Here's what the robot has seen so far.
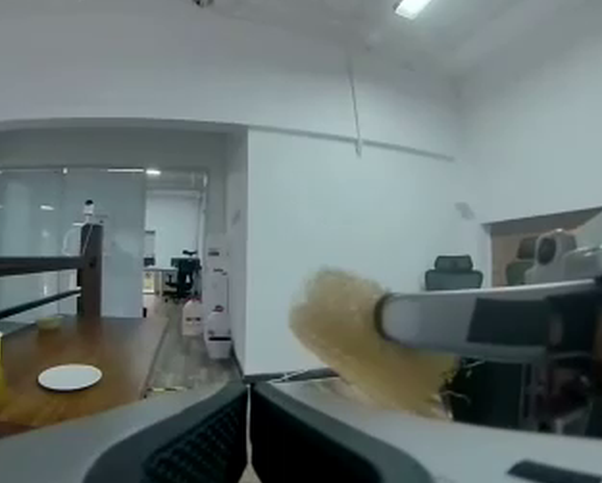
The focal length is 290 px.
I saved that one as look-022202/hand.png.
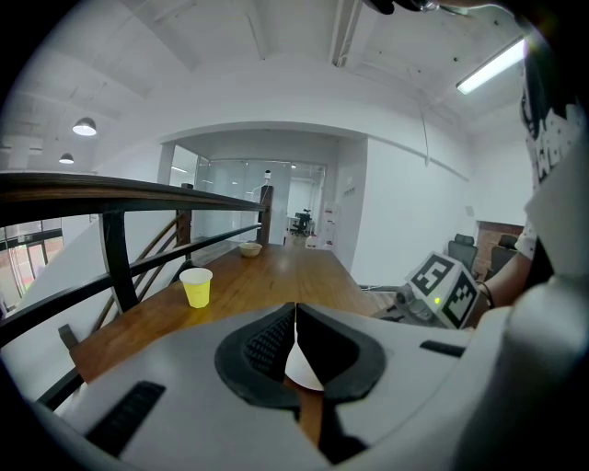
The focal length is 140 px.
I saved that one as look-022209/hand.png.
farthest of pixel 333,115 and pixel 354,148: pixel 354,148
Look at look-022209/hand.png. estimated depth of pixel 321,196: 11 feet
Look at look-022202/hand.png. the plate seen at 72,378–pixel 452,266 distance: 10 feet
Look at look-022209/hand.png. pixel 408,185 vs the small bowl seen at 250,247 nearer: the small bowl seen at 250,247
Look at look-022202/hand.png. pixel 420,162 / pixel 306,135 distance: 4 feet
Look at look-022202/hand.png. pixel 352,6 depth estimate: 8 feet
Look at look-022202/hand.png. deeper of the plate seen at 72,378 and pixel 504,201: pixel 504,201
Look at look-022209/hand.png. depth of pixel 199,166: 11 feet
